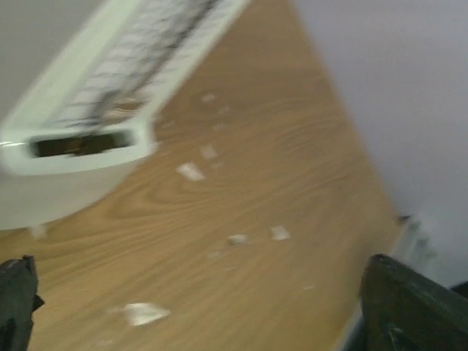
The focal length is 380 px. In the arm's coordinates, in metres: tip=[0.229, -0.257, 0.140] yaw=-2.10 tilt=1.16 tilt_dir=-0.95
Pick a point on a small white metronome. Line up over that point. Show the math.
Small white metronome: pixel (51, 62)
Spot straight below the gripper: (7, 328)
Offset right in the image ≈ -0.040 m, ignoring height (the point only appears right of the landing spot because of the viewpoint)
Offset up in the image ≈ 0.072 m
Image right, in the arm's axes = (cos(yaw), sin(yaw)) = (cos(-2.10), sin(-2.10)) = (-0.505, -0.863)
Image up, in the arm's axes = (-sin(yaw), cos(yaw)) = (0.863, -0.505)
Move = offset right · image right + offset up · image up = -0.040 · (-0.505, -0.863) + 0.072 · (0.863, -0.505) = (0.082, -0.002) m
New position = tip + move = (0.229, -0.257) + (0.082, -0.002) = (0.311, -0.259) m
Distance to move = √(0.082² + (-0.002)²) = 0.082 m
Lined up to begin with (within 0.02 m)? 0.082 ≥ 0.02, so no
